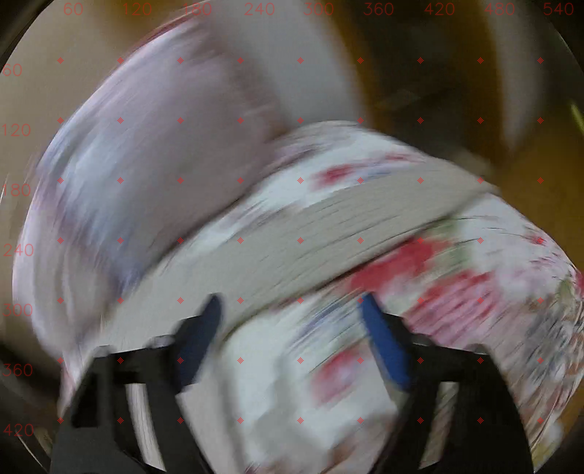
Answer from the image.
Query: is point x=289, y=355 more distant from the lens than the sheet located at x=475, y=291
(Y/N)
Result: Y
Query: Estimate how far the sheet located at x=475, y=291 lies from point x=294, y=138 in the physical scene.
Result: They're about 42.6 cm apart.
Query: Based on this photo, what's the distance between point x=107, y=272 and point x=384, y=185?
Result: About 54.2 cm.
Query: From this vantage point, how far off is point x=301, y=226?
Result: Around 27.3 cm.
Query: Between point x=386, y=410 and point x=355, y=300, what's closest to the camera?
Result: It's point x=386, y=410.
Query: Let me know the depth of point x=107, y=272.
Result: I'd estimate 36.7 cm.
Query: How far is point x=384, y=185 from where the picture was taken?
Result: 24.3 cm.
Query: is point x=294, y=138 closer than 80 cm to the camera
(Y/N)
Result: Y
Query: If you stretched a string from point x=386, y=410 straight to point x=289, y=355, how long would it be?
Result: Just about 9.5 cm.
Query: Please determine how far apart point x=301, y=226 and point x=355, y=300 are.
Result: My estimate is 12.0 cm.
